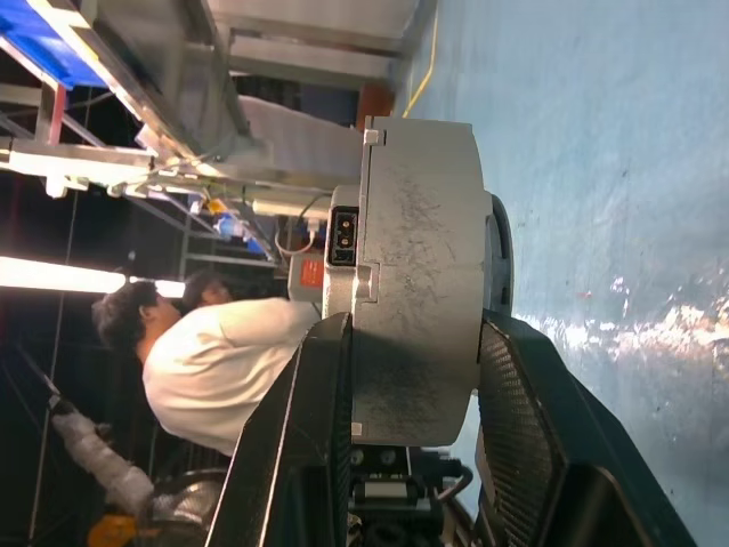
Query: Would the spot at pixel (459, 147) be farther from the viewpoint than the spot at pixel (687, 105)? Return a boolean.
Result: false
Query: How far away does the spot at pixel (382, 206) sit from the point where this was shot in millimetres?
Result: The spot at pixel (382, 206) has a depth from the camera of 97 mm.
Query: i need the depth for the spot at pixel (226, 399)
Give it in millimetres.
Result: The camera sees the spot at pixel (226, 399) at a depth of 1056 mm.
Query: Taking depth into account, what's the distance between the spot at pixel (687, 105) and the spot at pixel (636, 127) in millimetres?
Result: The spot at pixel (636, 127) lies at a distance from the spot at pixel (687, 105) of about 28 mm.
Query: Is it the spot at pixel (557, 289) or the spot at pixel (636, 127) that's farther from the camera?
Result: Of the spot at pixel (557, 289) and the spot at pixel (636, 127), the more distant from the viewpoint is the spot at pixel (557, 289).
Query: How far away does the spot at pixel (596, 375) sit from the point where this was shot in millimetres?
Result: The range from the camera to the spot at pixel (596, 375) is 212 mm.
